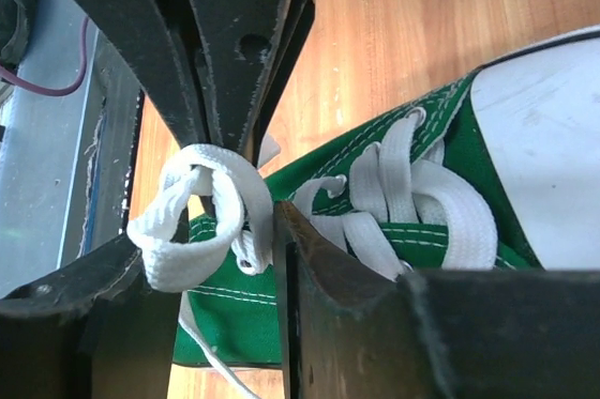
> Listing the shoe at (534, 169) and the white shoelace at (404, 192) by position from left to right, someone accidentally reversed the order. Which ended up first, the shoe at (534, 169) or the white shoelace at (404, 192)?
the shoe
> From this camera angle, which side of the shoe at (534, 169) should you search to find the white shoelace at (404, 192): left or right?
left
